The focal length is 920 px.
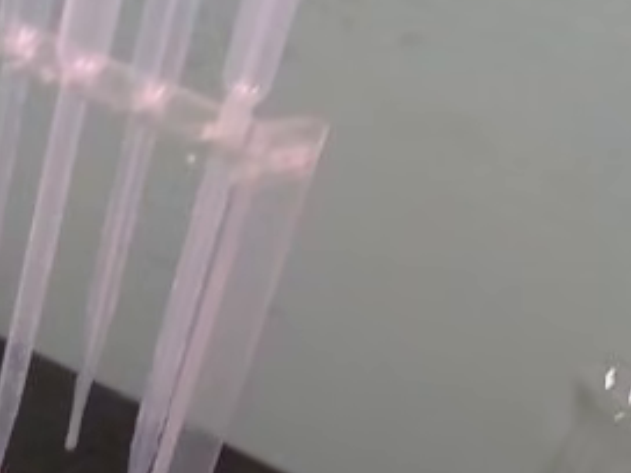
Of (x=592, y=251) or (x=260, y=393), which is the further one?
(x=260, y=393)

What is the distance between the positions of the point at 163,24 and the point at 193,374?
3.76 inches

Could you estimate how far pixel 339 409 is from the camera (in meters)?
0.69

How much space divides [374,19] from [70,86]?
40.5 centimetres

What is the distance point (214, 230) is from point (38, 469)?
0.18m

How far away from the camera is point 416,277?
653 mm

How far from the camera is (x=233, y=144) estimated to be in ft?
0.83

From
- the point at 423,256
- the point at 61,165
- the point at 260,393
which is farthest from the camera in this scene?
the point at 260,393

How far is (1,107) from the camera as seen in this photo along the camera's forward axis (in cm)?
27.9

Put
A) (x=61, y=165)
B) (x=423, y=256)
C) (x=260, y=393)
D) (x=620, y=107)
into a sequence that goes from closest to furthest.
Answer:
1. (x=61, y=165)
2. (x=620, y=107)
3. (x=423, y=256)
4. (x=260, y=393)

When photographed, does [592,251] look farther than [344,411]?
No

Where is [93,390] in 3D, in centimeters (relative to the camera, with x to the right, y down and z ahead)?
(-11.2, 7.8, 45.5)

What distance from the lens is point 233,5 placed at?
0.67 metres

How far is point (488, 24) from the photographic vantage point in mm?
614

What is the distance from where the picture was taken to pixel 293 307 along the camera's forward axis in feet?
2.27

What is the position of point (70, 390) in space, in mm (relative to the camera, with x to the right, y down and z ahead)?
(-122, 77, 449)

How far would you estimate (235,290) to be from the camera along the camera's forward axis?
10.33 inches

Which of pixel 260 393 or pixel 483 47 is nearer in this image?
pixel 483 47

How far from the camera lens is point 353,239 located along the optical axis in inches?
26.31

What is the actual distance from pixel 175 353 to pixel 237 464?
0.545 feet

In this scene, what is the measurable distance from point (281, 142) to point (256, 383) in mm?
482

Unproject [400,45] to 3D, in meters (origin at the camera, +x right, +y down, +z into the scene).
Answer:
(0.057, -0.126, 0.637)

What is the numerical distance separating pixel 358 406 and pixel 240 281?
0.44 meters
